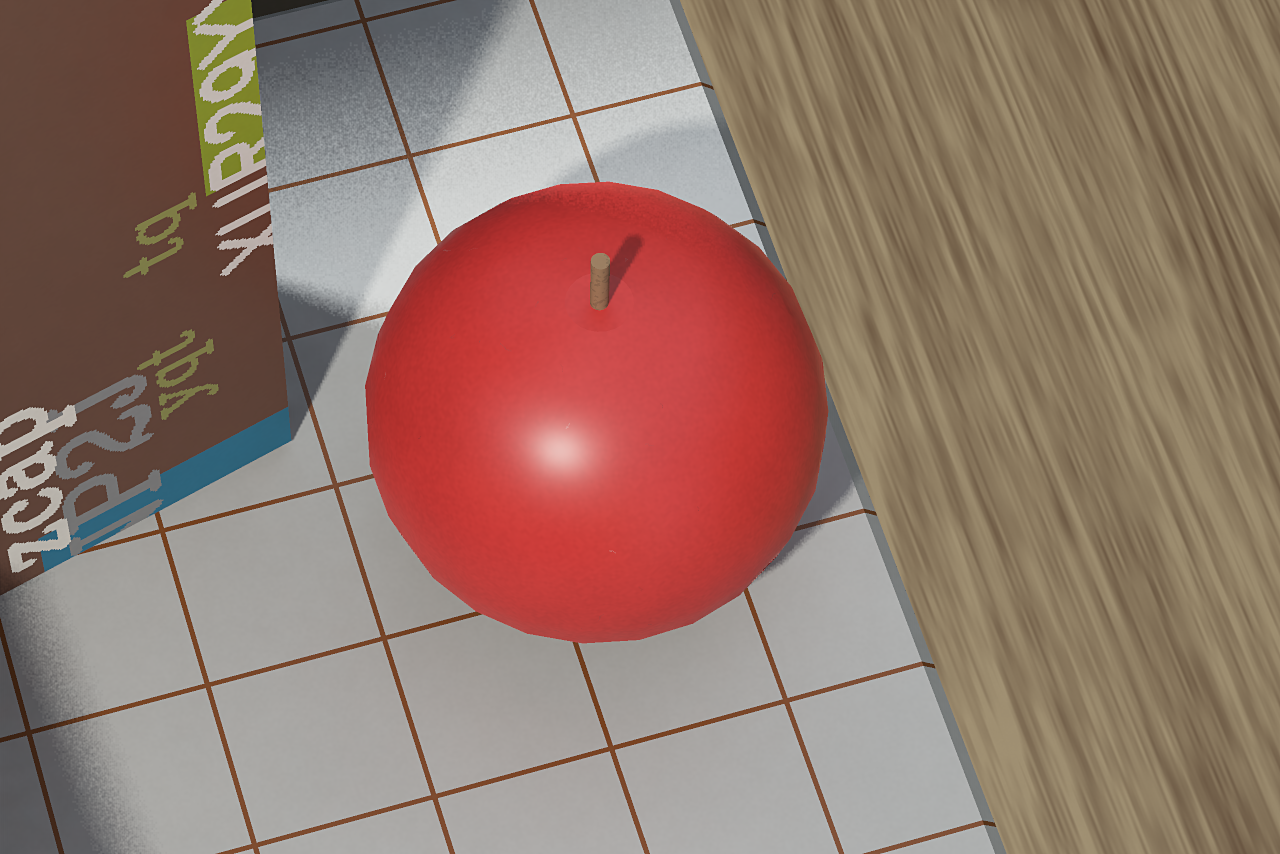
pixel <11, 152> camera distance:
0.543 m.
estimated depth of pixel <187, 457>:
0.628 m.
pixel <639, 361> camera distance:
0.585 m.
closer to viewer pixel <655, 383> vs pixel <1047, 64>:
Pixel <655, 383>.
est. distance pixel <11, 152> to pixel <1047, 64>:
1.215 m.
camera range to pixel <613, 530>:
0.586 m.
d(pixel <187, 457>, pixel <655, 383>):
0.079 m.
